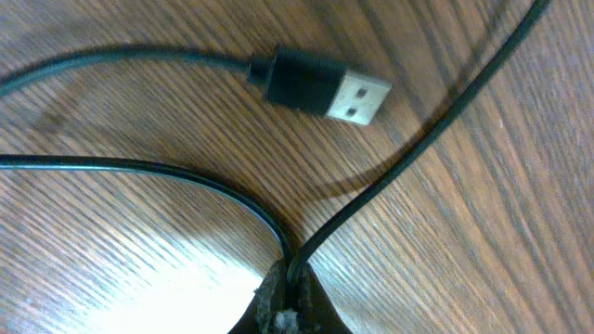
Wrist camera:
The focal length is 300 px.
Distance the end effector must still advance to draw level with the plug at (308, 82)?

About 6 millimetres, forward only.

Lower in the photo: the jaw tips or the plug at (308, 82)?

The jaw tips are lower in the photo.

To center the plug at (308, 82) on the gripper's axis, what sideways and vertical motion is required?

Move the gripper 4 millimetres right and 59 millimetres up.

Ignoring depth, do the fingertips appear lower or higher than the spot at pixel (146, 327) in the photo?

In the photo, the fingertips appear higher than the spot at pixel (146, 327).

